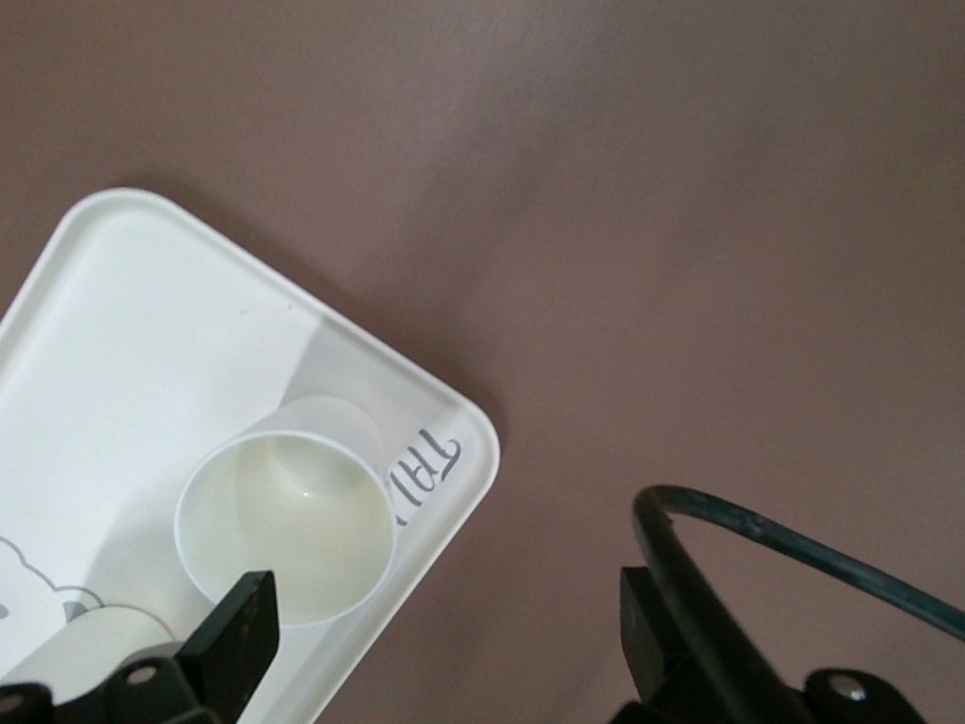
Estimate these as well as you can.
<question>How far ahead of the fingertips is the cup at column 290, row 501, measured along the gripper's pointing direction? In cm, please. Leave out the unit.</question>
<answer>12.3</answer>
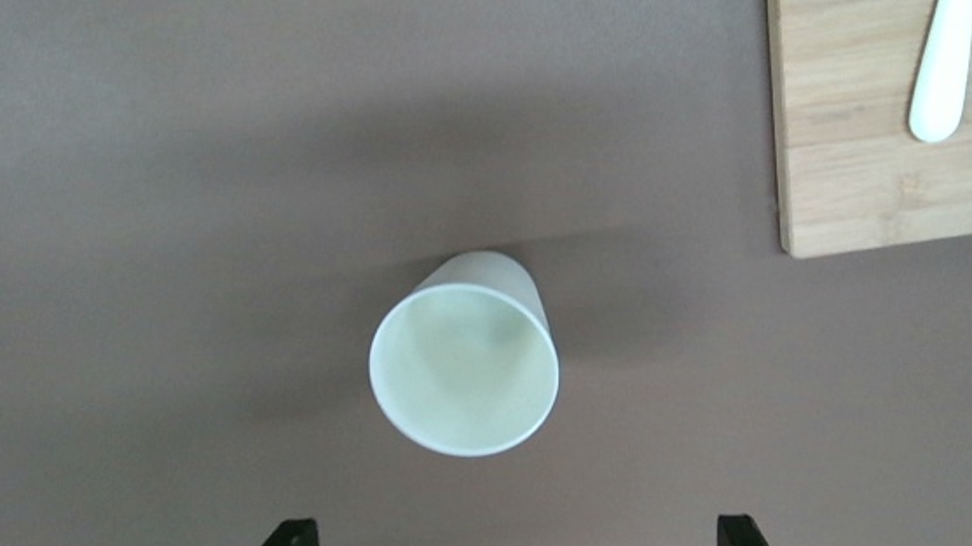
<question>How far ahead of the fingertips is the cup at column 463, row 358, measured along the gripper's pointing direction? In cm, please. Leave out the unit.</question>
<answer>16.9</answer>
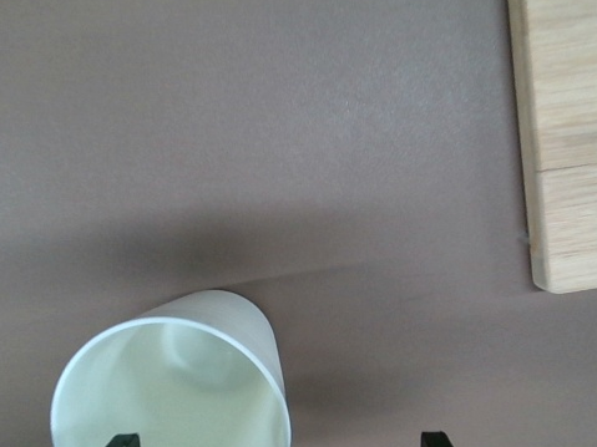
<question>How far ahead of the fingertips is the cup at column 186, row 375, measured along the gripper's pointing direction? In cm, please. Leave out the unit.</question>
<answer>6.1</answer>
